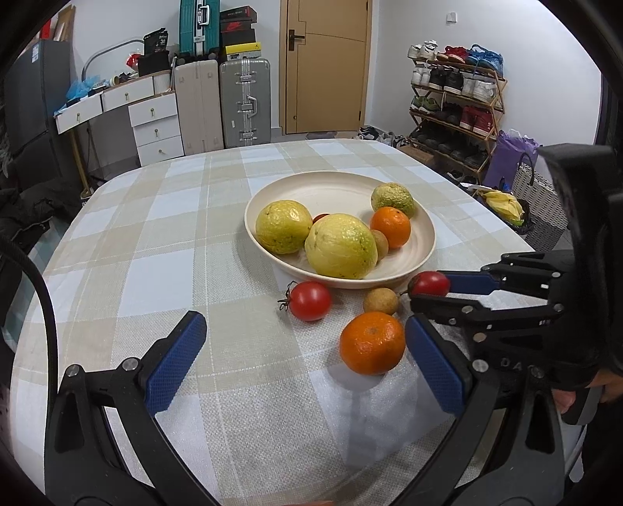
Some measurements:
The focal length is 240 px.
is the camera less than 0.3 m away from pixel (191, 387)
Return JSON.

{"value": true}

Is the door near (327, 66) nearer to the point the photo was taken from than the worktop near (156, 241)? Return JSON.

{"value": false}

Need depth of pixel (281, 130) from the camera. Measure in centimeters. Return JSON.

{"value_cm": 212.8}

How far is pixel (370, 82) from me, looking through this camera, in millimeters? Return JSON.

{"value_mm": 2076}

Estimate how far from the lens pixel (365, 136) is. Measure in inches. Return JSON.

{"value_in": 80.7}

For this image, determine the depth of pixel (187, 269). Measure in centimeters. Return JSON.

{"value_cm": 20.5}

